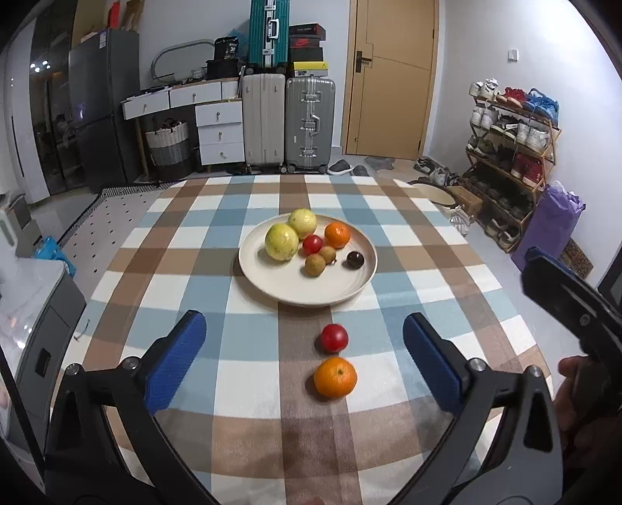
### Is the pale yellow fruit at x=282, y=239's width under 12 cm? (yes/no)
Yes

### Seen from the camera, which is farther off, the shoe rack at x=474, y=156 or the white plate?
shoe rack

